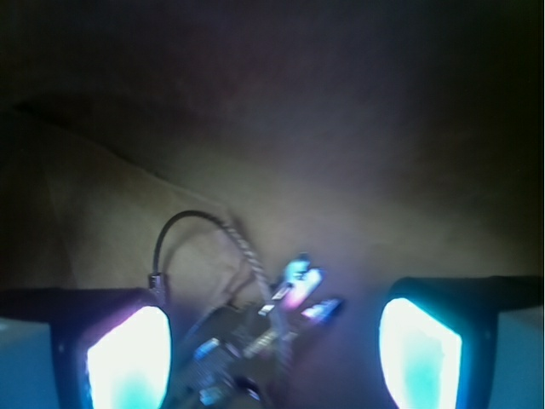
Q: What is the true 3D distance from the spot at [347, 228] to the spot located at [285, 298] in centimeters?
A: 2.6
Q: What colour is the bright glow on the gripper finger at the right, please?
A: Whitish cyan
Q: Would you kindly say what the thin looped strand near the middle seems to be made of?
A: Possibly braided cord or wire
Q: distance from camera to the spot at [347, 228] in centimeters?
A: 8.0
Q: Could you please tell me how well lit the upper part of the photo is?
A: Very dim and dark
